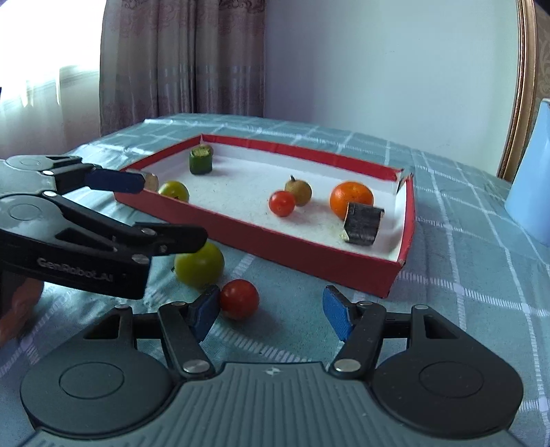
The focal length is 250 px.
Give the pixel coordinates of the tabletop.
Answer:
(464, 275)

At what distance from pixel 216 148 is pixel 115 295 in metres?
0.339

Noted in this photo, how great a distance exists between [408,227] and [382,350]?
113 mm

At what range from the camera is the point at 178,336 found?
0.069 metres

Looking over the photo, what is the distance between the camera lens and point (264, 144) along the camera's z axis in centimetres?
35.8

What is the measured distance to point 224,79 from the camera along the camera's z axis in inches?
44.51

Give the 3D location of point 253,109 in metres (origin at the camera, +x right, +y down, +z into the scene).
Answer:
(-0.100, -0.670, 1.327)

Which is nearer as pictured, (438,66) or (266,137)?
(266,137)

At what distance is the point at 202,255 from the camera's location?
0.166 metres

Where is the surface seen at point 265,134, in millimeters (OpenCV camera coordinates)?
(-14, -197, 511)

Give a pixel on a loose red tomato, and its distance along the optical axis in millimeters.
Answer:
(239,298), 133 millimeters

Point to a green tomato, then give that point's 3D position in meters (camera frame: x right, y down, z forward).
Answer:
[199, 264], at (-0.048, 0.023, 0.163)

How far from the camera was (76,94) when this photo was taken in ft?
2.240

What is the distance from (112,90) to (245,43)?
72.0cm

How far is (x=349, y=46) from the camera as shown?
35.10 inches

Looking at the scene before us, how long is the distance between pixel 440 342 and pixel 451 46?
1.126 m

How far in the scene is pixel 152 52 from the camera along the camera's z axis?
29.46 inches

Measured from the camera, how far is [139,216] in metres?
0.248

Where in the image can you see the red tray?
(309,254)

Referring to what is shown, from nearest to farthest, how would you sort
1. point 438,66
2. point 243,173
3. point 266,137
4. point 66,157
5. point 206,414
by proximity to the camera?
1. point 206,414
2. point 66,157
3. point 243,173
4. point 266,137
5. point 438,66

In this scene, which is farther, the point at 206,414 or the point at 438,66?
the point at 438,66
